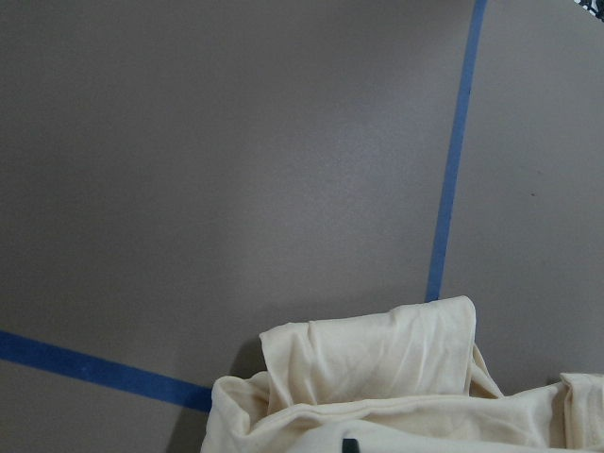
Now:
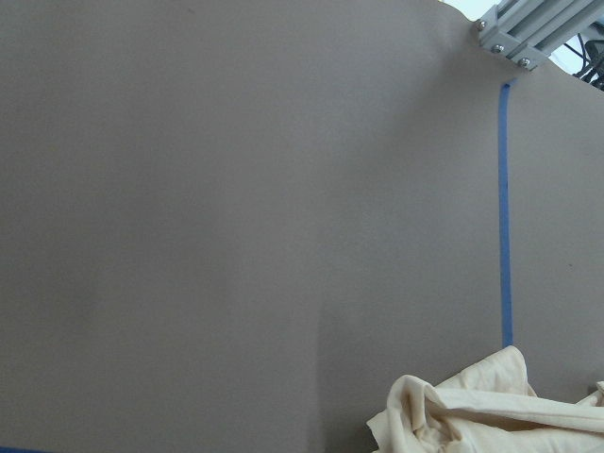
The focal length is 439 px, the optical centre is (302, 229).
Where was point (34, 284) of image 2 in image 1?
out of view
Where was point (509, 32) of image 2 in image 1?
out of view
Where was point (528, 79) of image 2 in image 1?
out of view
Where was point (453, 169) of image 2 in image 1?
[404, 56]
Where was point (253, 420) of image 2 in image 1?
[72, 279]
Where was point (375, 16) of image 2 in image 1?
out of view
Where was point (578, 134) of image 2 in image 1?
[565, 58]
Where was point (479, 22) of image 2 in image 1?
out of view
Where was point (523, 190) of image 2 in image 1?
[488, 100]
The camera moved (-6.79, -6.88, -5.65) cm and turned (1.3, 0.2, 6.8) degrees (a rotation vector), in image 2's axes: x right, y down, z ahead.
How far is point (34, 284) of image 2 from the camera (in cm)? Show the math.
In image 1: out of view, so can't triangulate
Estimated depth ~ 22.2 cm
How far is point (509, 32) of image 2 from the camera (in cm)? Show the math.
In image 1: out of view, so can't triangulate
Estimated depth ~ 39.0 cm
